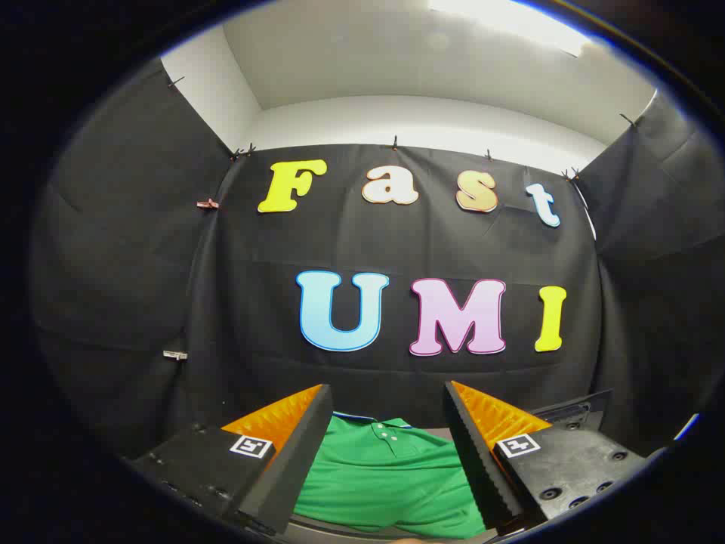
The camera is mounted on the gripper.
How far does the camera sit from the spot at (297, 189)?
95.0 centimetres.
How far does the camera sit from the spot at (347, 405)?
71.9 centimetres.
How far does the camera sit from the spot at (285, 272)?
85.2 centimetres.
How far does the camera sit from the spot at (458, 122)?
109.5 centimetres.
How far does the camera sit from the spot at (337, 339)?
78.2 centimetres.
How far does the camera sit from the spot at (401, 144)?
104.3 centimetres.
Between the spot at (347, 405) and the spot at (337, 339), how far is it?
26.7 centimetres.
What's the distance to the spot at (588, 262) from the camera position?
83.2 centimetres.
